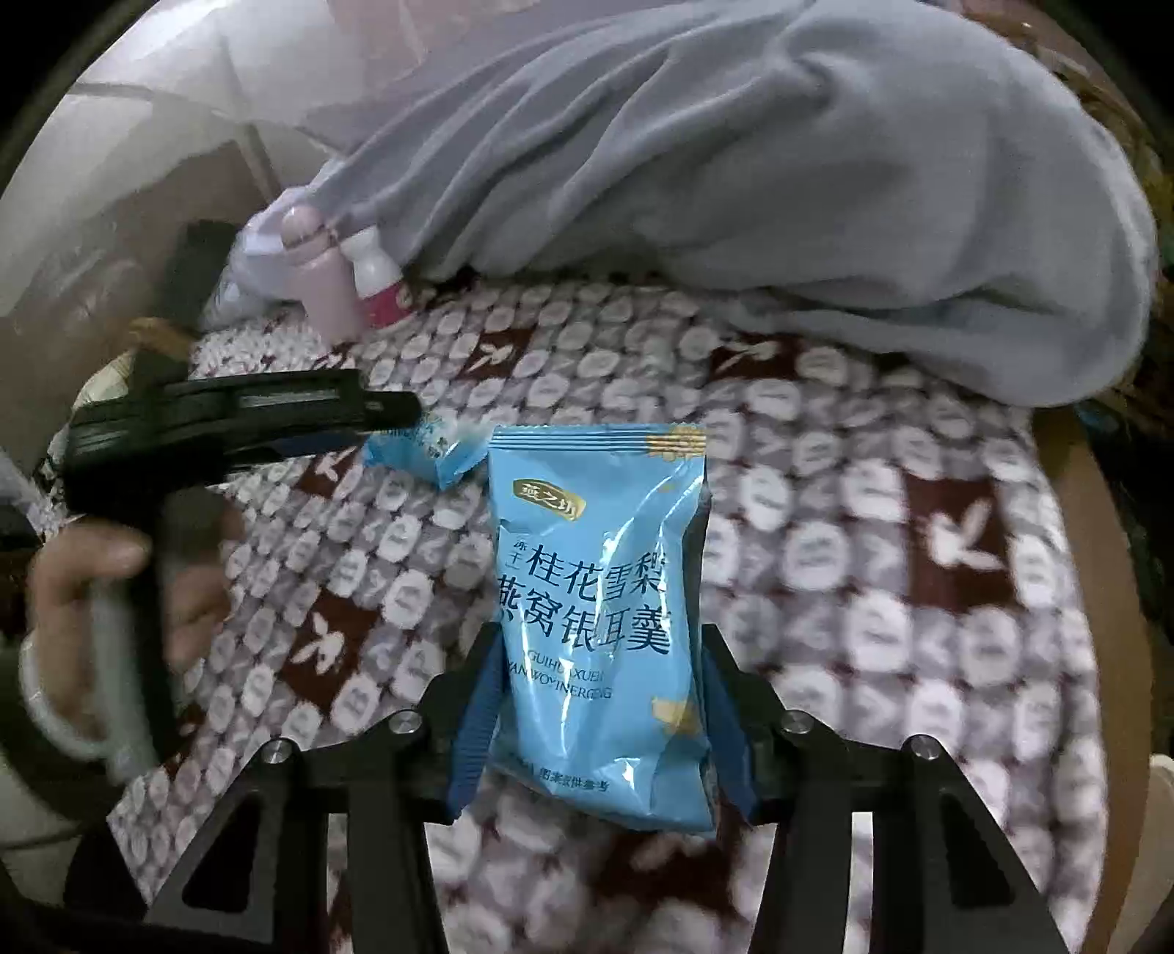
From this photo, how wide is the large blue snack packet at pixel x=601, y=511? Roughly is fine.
5 cm
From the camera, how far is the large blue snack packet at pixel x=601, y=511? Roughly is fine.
13 cm
